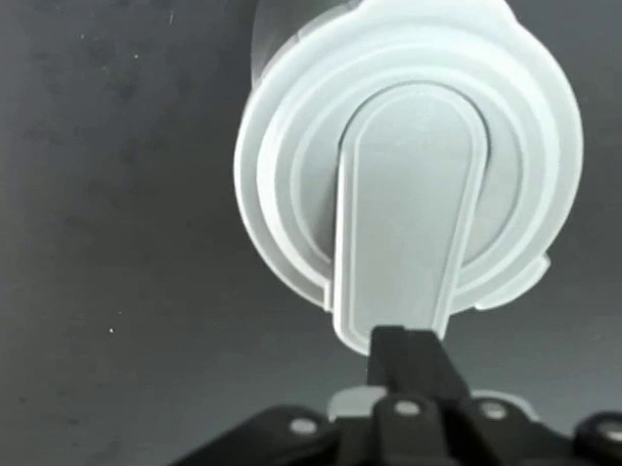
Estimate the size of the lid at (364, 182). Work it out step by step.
Physical size ≈ 8.7 cm
Edge pixels: (252, 238), (566, 83)
Size in pixels = √((566 − 252)² + (238 − 83)²) = 350 px
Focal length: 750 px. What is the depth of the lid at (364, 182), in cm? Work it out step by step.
Depth = focal length × physical size / size in pixels = 750 × 8.7 / 350 = 18.6 cm
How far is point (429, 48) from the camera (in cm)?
17.1
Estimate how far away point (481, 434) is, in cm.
12.1
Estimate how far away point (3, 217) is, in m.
0.463
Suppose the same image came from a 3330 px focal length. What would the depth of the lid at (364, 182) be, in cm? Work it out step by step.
Depth = focal length × physical size / size in pixels = 3330 × 8.7 / 350 = 82.8 cm
